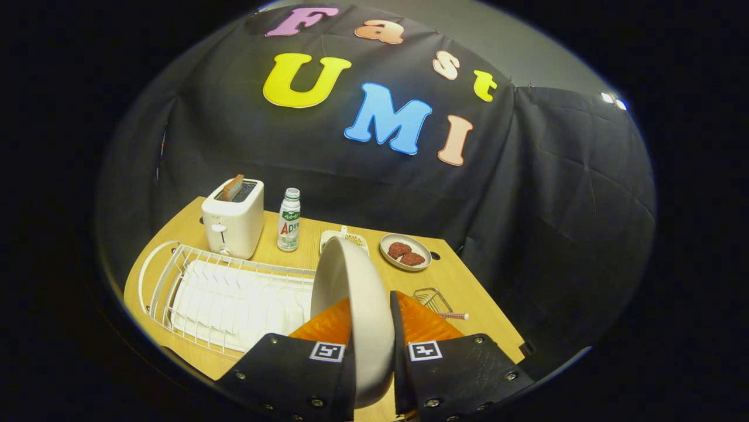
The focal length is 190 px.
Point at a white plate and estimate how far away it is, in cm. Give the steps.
Position in the image: (391, 238)
Edges: (380, 240), (429, 264)
Size in pixels = √((429 - 380)² + (264 - 240)²) = 55 px
Physical size ≈ 19.8 cm
Distance from the camera = focal length · physical size / size in pixels = 190 · 19.8 / 55 = 68.4 cm
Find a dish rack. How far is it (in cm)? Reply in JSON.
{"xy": [227, 299], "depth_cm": 27.0}
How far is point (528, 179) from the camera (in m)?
0.783
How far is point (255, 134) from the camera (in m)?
0.556
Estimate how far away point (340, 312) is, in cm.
10.4
